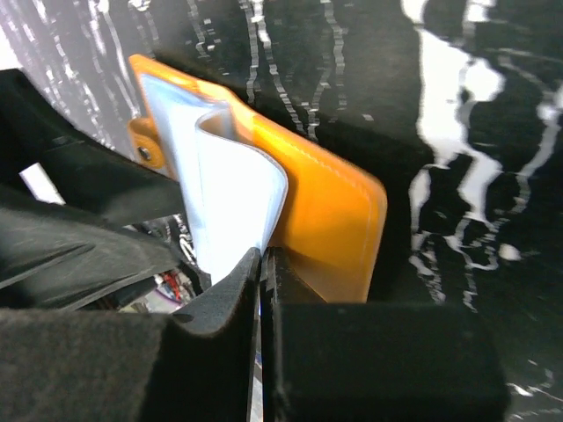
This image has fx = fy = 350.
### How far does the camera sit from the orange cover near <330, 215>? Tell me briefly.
It's 11.5 centimetres away.

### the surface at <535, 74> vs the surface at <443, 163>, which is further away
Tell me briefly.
Looks like the surface at <443, 163>.

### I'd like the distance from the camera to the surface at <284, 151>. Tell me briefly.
About 11.8 centimetres from the camera.

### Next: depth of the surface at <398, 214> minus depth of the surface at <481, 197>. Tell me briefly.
About 2.2 centimetres.

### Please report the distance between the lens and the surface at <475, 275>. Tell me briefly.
About 9.7 centimetres from the camera.

